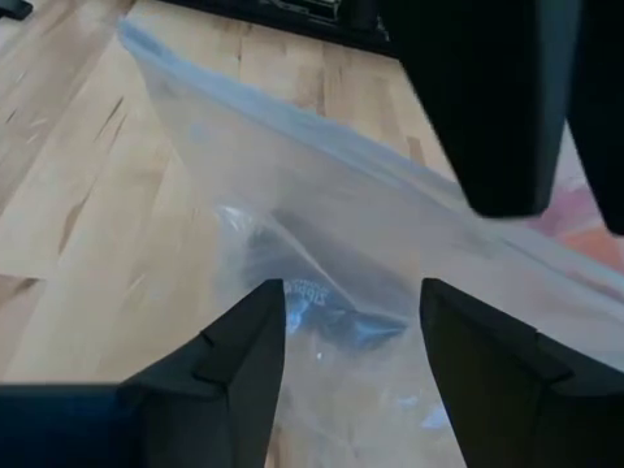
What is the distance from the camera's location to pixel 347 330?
277 millimetres

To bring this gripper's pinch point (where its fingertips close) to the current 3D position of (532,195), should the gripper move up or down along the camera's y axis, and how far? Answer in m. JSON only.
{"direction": "up", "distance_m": 0.023}

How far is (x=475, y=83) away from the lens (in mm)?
60

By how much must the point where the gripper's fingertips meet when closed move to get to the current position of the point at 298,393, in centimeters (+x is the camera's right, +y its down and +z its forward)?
(-1.9, 7.5, 13.5)

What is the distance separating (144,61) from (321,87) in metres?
0.18

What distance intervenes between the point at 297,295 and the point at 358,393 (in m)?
0.07

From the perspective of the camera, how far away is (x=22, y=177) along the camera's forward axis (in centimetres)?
29.0

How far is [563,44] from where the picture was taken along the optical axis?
56 mm

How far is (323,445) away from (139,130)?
0.28 meters

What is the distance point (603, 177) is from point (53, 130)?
358 millimetres

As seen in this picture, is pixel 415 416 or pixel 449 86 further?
pixel 415 416

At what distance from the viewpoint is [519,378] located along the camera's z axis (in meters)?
0.06

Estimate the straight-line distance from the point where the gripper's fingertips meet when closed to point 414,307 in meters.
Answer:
0.20

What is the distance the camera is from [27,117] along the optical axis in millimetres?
326

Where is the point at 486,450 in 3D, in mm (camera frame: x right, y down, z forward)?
(31, 38, 74)

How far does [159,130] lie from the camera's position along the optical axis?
0.35 meters

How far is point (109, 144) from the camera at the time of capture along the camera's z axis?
32.9 cm

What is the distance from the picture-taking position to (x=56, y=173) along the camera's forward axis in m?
0.30

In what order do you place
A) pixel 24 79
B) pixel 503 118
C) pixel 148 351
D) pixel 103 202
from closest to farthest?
pixel 503 118 → pixel 148 351 → pixel 103 202 → pixel 24 79

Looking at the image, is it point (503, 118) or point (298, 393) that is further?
point (298, 393)

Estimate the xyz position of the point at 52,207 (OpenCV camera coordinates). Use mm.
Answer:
(-174, -18, 281)

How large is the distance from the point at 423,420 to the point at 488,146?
0.752 ft

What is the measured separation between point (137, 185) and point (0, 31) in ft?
0.75

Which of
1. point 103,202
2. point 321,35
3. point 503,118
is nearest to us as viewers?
point 503,118

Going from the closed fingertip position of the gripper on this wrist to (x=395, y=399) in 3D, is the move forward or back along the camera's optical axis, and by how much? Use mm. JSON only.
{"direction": "forward", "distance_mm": 146}

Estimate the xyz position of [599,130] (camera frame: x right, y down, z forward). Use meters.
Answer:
(0.069, -0.025, 0.099)

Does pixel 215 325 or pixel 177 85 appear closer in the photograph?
pixel 215 325
